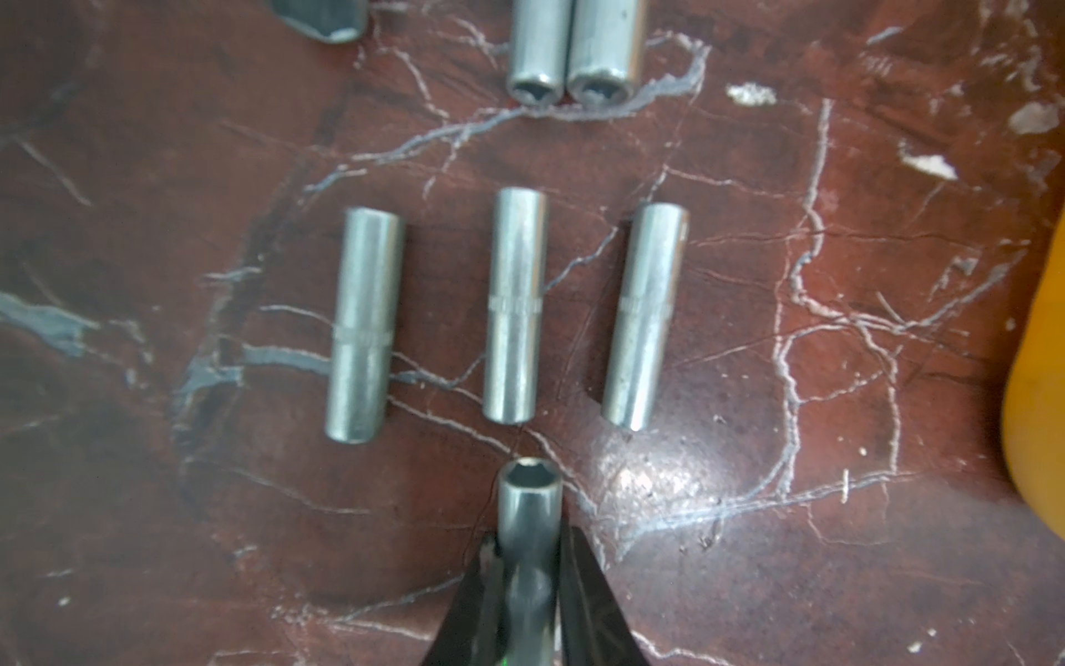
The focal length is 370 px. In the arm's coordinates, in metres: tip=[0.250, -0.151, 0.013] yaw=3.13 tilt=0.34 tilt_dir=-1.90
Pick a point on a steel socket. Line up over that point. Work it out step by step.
Steel socket: at (527, 501)
Going straight down, the gripper lands at: (531, 542)
Offset right in the picture ≈ -0.002 m
Offset up in the picture ≈ 0.018 m
Picture right, in the arm's axes = (cos(yaw), sin(yaw)) = (cos(3.13), sin(3.13)) = (-1.000, 0.012)
Picture up, in the arm's axes = (-sin(yaw), cos(yaw)) = (-0.012, -1.000)
Move = offset right × picture right + offset up × picture up = -0.002 × (-1.000, 0.012) + 0.018 × (-0.012, -1.000) = (0.002, -0.018) m
New position = tip + move = (0.250, -0.151) + (0.002, -0.018) = (0.252, -0.169) m
Length of the move = √(0.002² + (-0.018)²) = 0.018 m
Lined up before the move (within 0.02 m)? 0.018 < 0.02, so yes
